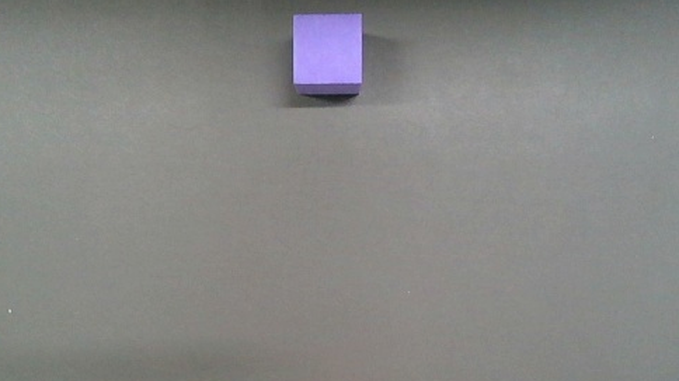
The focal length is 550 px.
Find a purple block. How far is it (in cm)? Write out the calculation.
Position in the image: (326, 38)
Edges: (293, 54), (361, 54)
Size in pixels = 361 − 293 = 68 px
True size ≈ 6.0 cm
Depth = focal length × true size ÷ size in pixels = 550 × 6.0 ÷ 68 = 48.5 cm
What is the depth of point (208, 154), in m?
0.55
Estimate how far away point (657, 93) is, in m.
0.53
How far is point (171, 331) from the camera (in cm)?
57.9
